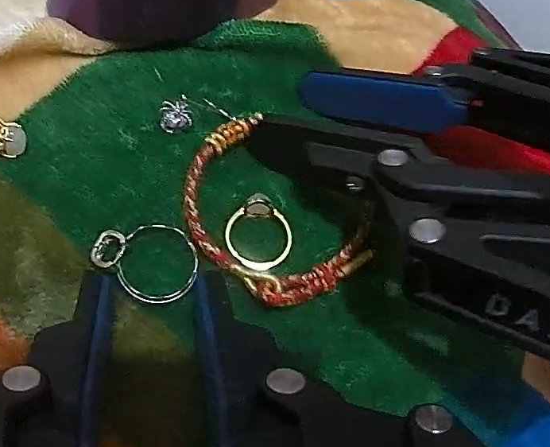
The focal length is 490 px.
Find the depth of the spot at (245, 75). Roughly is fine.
Approx. 17cm.
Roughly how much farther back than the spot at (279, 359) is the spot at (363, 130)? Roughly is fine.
Approx. 4cm.
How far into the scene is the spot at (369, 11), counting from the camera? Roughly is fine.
Approx. 22cm.
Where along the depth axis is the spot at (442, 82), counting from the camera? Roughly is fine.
Approx. 15cm.
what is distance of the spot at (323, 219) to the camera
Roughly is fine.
Approx. 15cm.
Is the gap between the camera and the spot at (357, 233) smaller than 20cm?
Yes.
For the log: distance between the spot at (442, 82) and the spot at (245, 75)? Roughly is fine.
Approx. 7cm.
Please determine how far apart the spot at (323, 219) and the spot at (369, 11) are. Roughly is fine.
Approx. 13cm.
